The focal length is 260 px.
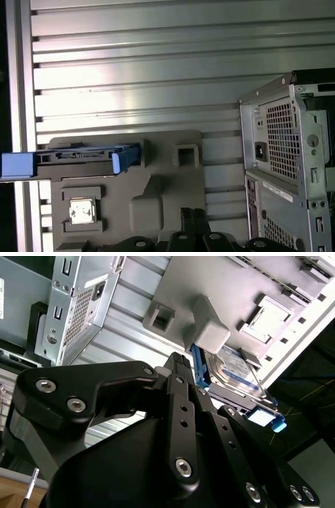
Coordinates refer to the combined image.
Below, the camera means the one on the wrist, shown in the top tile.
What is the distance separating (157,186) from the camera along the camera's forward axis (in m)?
0.32

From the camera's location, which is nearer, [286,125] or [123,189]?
[286,125]

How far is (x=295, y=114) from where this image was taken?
202mm

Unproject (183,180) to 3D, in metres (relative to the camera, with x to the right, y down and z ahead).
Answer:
(0.023, 0.078, 0.363)

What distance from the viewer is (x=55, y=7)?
14.87 inches

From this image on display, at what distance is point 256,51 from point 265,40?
0.02 metres

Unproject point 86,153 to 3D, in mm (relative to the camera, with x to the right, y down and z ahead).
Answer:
(-68, 23, 217)

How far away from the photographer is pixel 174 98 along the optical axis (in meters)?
0.37

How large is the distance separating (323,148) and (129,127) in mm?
251

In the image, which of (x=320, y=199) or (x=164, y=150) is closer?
(x=320, y=199)

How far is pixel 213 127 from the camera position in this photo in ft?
1.21

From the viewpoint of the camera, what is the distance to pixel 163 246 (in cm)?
11.1

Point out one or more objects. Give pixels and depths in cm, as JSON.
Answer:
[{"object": "grey fixture", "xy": [163, 178], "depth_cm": 36.3}]

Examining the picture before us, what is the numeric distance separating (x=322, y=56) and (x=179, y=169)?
0.27 metres

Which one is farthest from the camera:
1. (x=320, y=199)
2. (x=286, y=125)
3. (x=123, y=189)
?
(x=123, y=189)

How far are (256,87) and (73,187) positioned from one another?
29.7 cm

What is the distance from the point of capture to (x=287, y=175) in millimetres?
254

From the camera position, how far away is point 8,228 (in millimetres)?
1197
